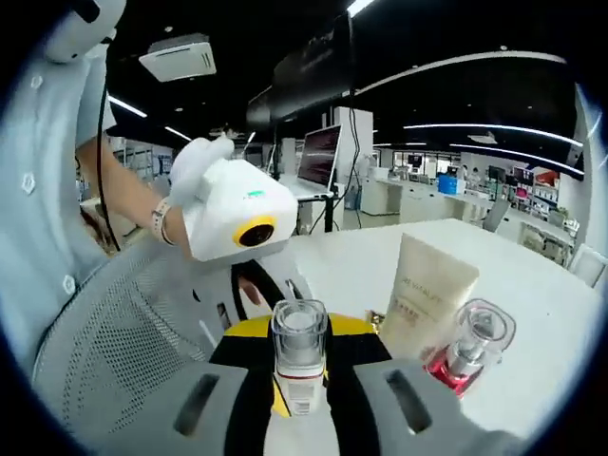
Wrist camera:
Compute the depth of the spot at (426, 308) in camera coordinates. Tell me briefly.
It's roughly 9.5 centimeters from the lens.
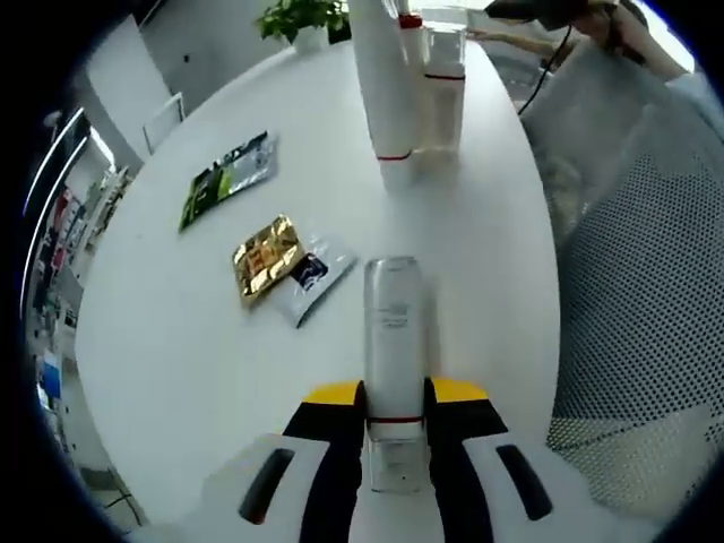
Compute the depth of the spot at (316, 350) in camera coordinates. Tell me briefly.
It's roughly 13.8 centimeters from the lens.
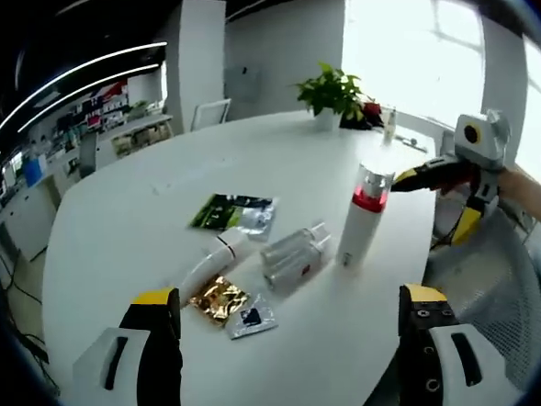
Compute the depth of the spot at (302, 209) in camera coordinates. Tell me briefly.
It's roughly 38.7 centimeters from the lens.
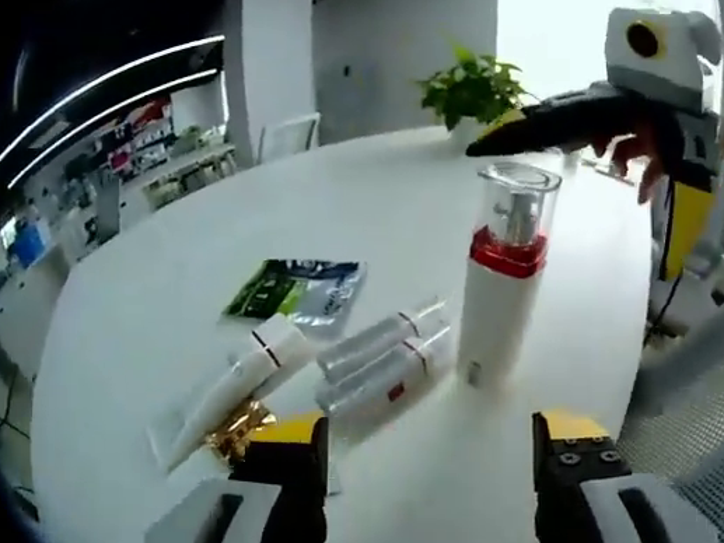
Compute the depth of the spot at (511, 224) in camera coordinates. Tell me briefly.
It's roughly 12.7 centimeters from the lens.
